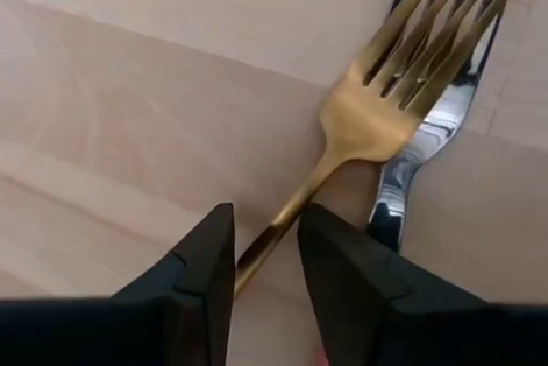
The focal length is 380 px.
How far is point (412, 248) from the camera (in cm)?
10.2
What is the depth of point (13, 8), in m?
0.131
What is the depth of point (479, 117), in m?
0.098
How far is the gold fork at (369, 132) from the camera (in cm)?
10.0
